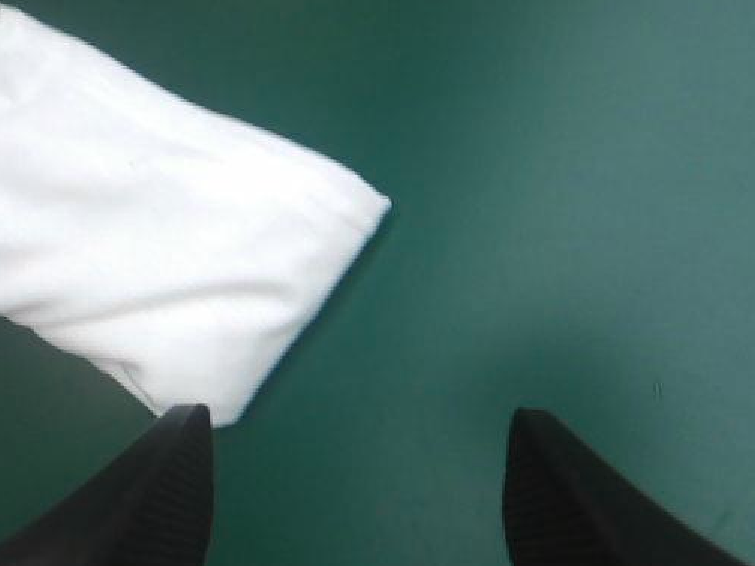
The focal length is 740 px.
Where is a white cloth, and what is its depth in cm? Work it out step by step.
Location: (164, 238)
Endpoints: (44, 337), (163, 90)
Apparent size = √((163 - 44)² + (337 - 90)²) = 274 px
Physical size ≈ 12.5 cm
Distance = focal length × physical size / apparent size = 740 × 12.5 / 274 = 33.8 cm
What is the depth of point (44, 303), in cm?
33.0
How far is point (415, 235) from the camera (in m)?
0.320
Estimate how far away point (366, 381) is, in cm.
31.8
